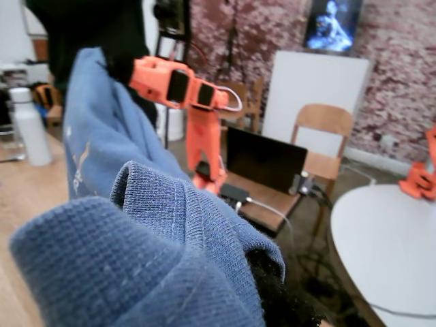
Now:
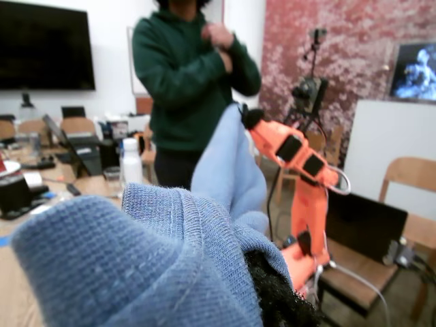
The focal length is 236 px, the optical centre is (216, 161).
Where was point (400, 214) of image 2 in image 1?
[301, 152]
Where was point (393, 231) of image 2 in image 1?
[296, 166]
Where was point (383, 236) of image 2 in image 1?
[288, 170]
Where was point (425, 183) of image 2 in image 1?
[325, 126]
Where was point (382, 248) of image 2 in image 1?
[288, 181]
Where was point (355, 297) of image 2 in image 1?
[266, 223]
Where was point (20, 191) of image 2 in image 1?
out of view
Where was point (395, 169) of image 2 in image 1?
[303, 115]
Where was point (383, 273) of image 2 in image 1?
[289, 201]
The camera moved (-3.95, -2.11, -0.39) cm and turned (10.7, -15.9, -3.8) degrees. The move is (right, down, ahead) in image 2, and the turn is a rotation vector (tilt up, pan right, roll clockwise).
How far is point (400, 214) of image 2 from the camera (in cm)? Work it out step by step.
In image 1: (301, 152)
Lens distortion: small
With the camera's turn undone = (301, 152) rotated by (-10.7, 15.9, 3.8) degrees = (387, 208)
Disparity in x = 387 − 400 = -13 px
Pixels from centre = 387 − 216 = 171 px
Depth = (focal length × move right − pixels from centre × move ahead) / disparity = (236 × (-3.95) − 171 × (-0.39)) / (-13) = (-932.2 − (-66.69)) / (-13) = -865.51 / (-13) = 66.6 cm
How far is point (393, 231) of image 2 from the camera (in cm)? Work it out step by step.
In image 1: (296, 166)
Lens distortion: small
With the camera's turn undone = (296, 166) rotated by (-10.7, 15.9, 3.8) degrees = (380, 224)
Disparity in x = 380 − 393 = -13 px
Pixels from centre = 380 − 216 = 164 px
Depth = (focal length × move right − pixels from centre × move ahead) / disparity = (236 × (-3.95) − 164 × (-0.39)) / (-13) = (-932.2 − (-63.96)) / (-13) = -868.24 / (-13) = 66.8 cm
